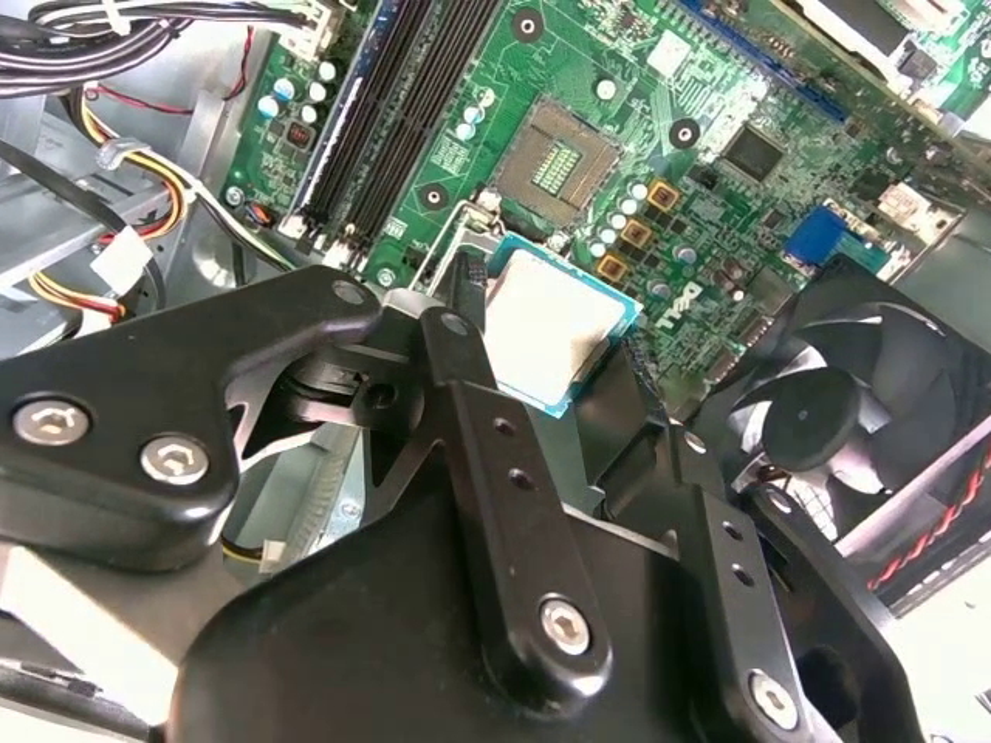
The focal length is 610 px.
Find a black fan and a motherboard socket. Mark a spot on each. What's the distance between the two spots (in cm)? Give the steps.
Black fan: at (829, 409), depth ≈ 19.0 cm
Motherboard socket: at (556, 155), depth ≈ 25.2 cm
Gap in the image plane ≈ 12.8 cm
Depth gap = 25.2 − 19.0 = 6.2 cm
Straight-line distance = √(gap in the image plane² + depth gap²) = √(12.8² + 6.2²) = 14.2 cm
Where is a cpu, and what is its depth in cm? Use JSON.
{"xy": [556, 324], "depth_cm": 14.8}
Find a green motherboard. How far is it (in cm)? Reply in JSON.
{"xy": [744, 93], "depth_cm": 24.0}
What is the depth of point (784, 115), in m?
0.244
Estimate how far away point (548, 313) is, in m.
0.147
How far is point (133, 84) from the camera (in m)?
0.253
